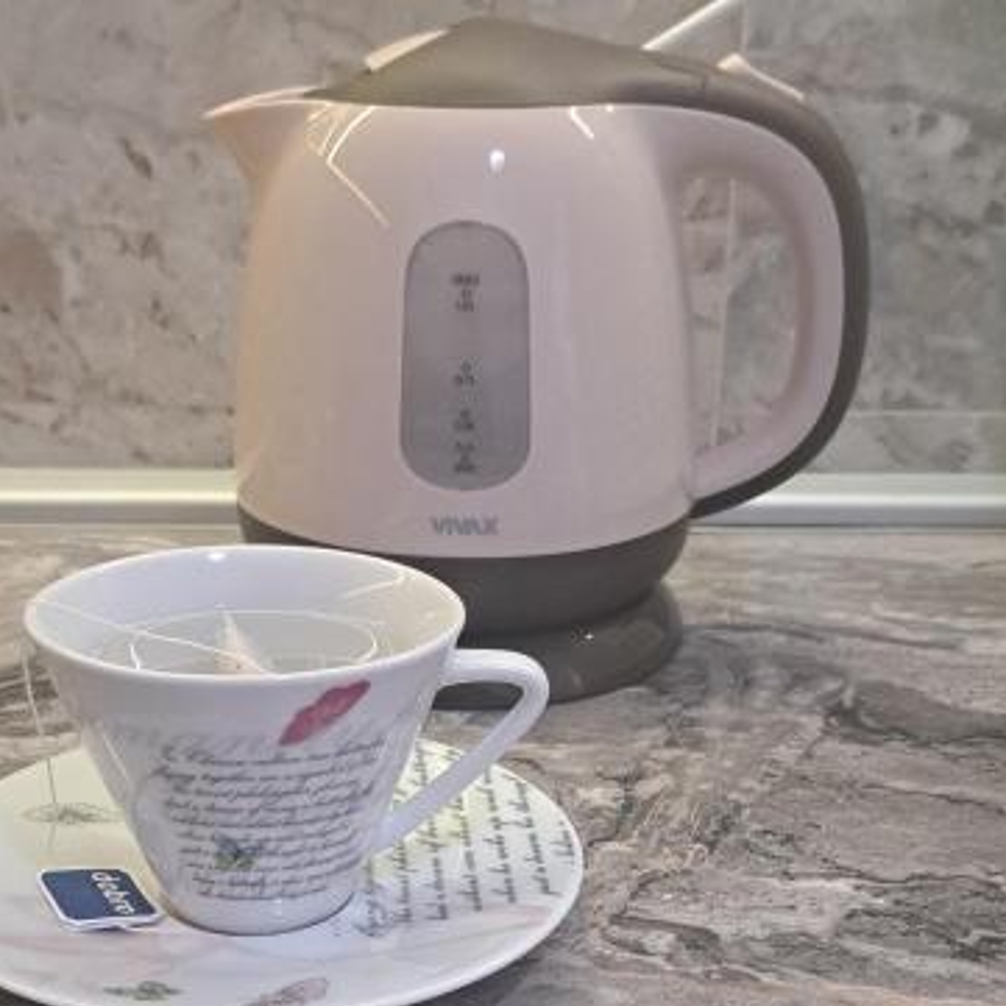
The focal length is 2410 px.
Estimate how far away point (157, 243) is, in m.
0.94
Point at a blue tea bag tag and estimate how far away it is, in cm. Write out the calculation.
Pixel: (96, 898)
Endpoints: (40, 884), (160, 912)
Apparent span = sqrt((160 - 40)**2 + (912 - 884)**2) = 123 px
True span ~ 2.9 cm
Depth = focal length * true span / apparent span = 2410 * 2.9 / 123 = 56.8 cm
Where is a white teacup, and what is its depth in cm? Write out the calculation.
Pixel: (266, 739)
Endpoints: (59, 695), (522, 734)
Apparent span = sqrt((522 - 59)**2 + (734 - 695)**2) = 465 px
True span ~ 10.7 cm
Depth = focal length * true span / apparent span = 2410 * 10.7 / 465 = 55.5 cm
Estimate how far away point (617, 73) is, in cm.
71.5
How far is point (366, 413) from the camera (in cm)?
70.9
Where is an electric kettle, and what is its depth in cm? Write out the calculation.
Pixel: (519, 321)
Endpoints: (530, 26), (558, 695)
Apparent span = sqrt((558 - 530)**2 + (695 - 26)**2) = 670 px
True span ~ 19.8 cm
Depth = focal length * true span / apparent span = 2410 * 19.8 / 670 = 71.2 cm
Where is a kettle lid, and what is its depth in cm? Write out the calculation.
Pixel: (519, 71)
Endpoints: (307, 93), (717, 73)
Apparent span = sqrt((717 - 307)**2 + (93 - 73)**2) = 410 px
True span ~ 12.2 cm
Depth = focal length * true span / apparent span = 2410 * 12.2 / 410 = 71.7 cm
